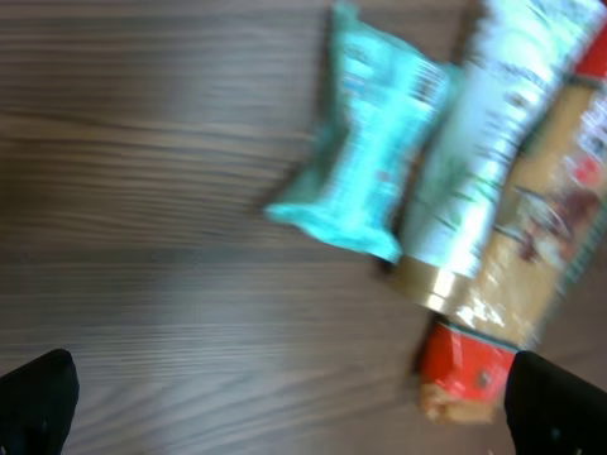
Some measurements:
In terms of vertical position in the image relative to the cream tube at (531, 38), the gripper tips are further down.
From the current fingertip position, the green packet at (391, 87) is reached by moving 5.8cm right, 4.3cm up and 16.1cm forward.
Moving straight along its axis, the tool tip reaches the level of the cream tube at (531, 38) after 18.8cm.
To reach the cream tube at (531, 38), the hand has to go right.
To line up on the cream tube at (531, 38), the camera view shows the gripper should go up.
